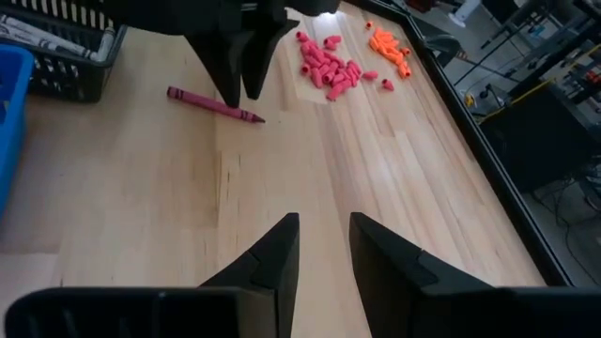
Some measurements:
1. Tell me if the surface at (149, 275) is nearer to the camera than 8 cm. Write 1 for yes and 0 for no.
0
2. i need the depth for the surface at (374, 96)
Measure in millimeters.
429
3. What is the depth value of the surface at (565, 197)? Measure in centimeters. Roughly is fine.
238
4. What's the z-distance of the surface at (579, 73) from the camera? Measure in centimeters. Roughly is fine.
250
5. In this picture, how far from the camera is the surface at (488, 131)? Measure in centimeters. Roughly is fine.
215
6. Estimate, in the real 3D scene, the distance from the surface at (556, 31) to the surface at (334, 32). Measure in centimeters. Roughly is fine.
372
